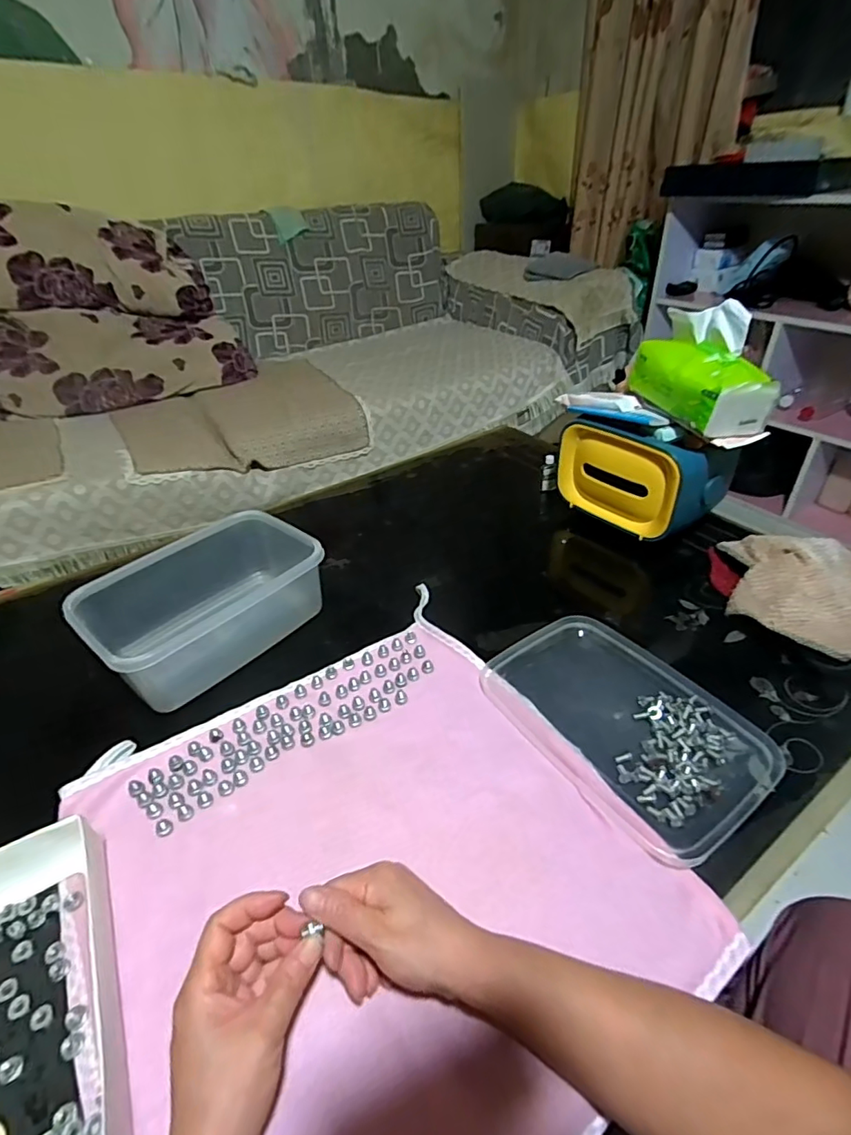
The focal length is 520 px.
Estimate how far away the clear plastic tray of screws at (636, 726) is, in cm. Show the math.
Edge pixels: (542, 628), (741, 827)
Real span ≈ 26.8 cm
Apparent span = √((741 - 542)² + (827 - 628)²) = 281 px
Depth = focal length · real span / apparent span = 520 · 26.8 / 281 = 49.6 cm
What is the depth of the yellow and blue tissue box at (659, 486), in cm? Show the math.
Edge pixels: (558, 452), (728, 490)
Real span ≈ 24.4 cm
Apparent span = √((728 - 558)² + (490 - 452)²) = 174 px
Depth = focal length · real span / apparent span = 520 · 24.4 / 174 = 72.9 cm
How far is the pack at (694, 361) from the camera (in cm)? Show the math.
Edge pixels: (626, 386), (779, 386)
Real span ≈ 19.1 cm
Apparent span = 779 - 626 = 153 px
Depth = focal length · real span / apparent span = 520 · 19.1 / 153 = 64.9 cm
